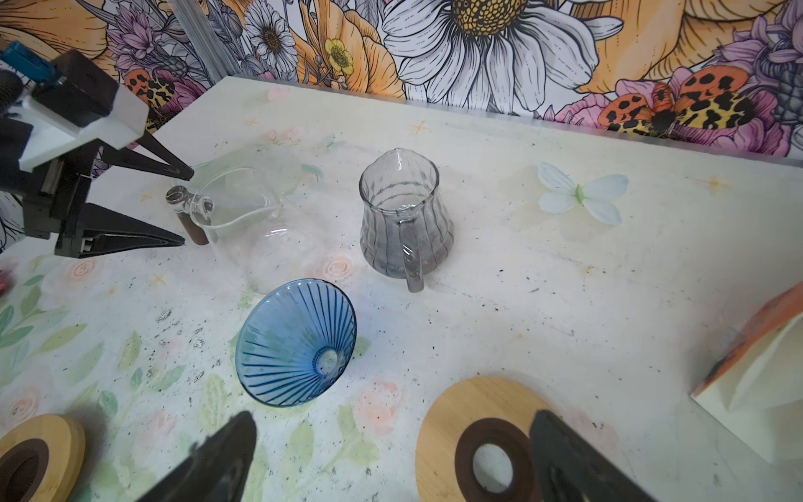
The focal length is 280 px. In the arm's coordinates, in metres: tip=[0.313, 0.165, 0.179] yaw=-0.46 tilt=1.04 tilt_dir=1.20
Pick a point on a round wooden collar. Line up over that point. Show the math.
Round wooden collar: pixel (483, 412)
Going straight down, the gripper lands at: (419, 444)
Error right in the picture ≈ 0.052 m
Error up in the picture ≈ 0.020 m
Picture right, in the arm's axes = (cos(yaw), sin(yaw)) = (cos(-0.46), sin(-0.46)) = (0.896, -0.444)
Picture up, in the arm's axes = (-sin(yaw), cos(yaw)) = (0.444, 0.896)
Move = error right · picture right + error up · picture up = 0.052 · (0.896, -0.444) + 0.020 · (0.444, 0.896) = (0.055, -0.005) m
Goal = tip + move = (0.313, 0.165) + (0.055, -0.005) = (0.368, 0.160) m
Distance to move = √(0.055² + (-0.005)²) = 0.055 m
Lined up to begin with (within 0.02 m)? 0.055 ≥ 0.02, so no
